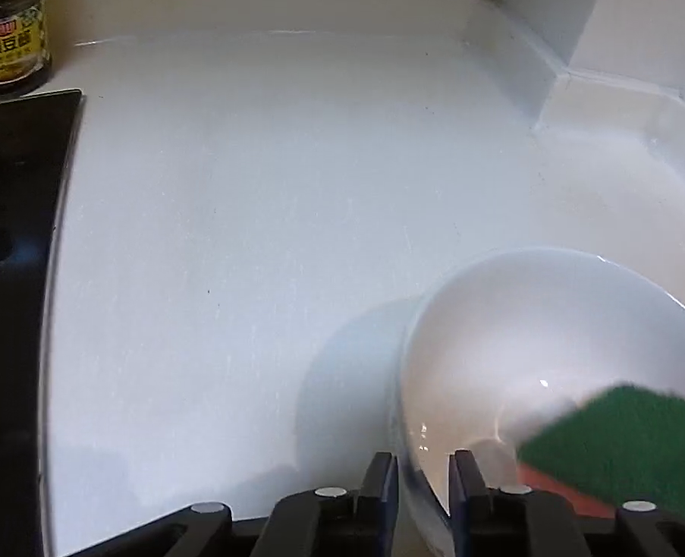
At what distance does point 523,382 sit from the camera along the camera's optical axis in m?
0.197

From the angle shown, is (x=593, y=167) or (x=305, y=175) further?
(x=593, y=167)

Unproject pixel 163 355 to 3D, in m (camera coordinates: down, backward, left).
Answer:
(0.034, -0.255, 0.084)

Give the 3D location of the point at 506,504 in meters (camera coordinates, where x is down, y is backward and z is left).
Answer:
(0.041, -0.096, -0.030)

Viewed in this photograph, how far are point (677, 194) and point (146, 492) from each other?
0.459 metres

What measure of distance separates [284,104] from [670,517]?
0.383 metres

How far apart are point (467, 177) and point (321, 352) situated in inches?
7.12

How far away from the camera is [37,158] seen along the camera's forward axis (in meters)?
0.326

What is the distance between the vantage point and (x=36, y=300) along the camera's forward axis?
257 millimetres

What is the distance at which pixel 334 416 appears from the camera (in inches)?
9.72

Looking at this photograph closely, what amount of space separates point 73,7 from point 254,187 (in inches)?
10.38

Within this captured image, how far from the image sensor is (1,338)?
0.782 feet

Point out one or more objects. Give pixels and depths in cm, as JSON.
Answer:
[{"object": "white bowl", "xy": [561, 364], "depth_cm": 19.9}, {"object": "white counter", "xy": [269, 235], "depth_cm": 31.6}]

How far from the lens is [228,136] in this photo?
14.63 inches

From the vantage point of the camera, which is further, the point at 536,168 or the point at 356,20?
the point at 356,20

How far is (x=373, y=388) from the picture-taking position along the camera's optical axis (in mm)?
260

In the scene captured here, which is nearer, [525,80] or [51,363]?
[51,363]

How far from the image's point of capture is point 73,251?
28.9 centimetres
